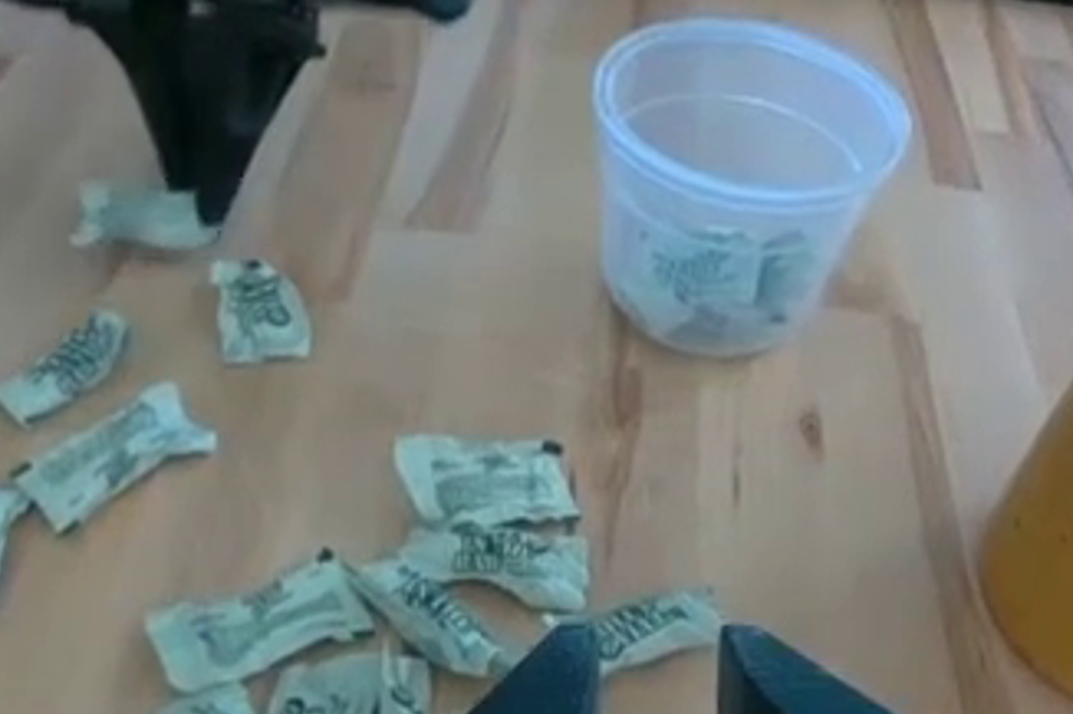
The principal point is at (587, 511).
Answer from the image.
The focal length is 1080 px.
> Assuming the axes x forward, y left, z up, what is the location of the translucent cup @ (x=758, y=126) in inches relative to the camera?
(15.9, -2.7, 5.6)
